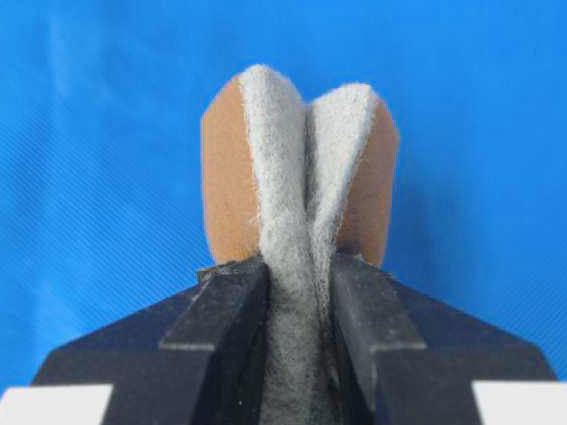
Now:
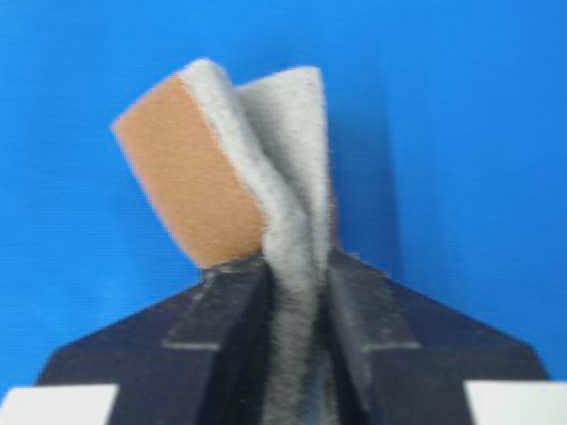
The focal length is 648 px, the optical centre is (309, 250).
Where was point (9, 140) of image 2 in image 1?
hidden
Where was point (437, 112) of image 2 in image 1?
out of view
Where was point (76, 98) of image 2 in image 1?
hidden
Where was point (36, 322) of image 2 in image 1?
hidden
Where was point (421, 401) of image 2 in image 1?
on the gripper
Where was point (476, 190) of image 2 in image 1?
out of view
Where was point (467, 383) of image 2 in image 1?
on the gripper
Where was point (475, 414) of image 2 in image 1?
on the gripper
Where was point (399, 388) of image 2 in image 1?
on the gripper
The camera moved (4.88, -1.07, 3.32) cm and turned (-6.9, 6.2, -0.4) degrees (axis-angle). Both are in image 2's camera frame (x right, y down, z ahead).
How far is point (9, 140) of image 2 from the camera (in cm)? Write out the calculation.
Match in image 1: hidden, so can't triangulate
Depth ≈ 18.6 cm
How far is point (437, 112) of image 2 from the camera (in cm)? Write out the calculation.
Match in image 1: out of view, so can't triangulate
Depth ≈ 19.8 cm
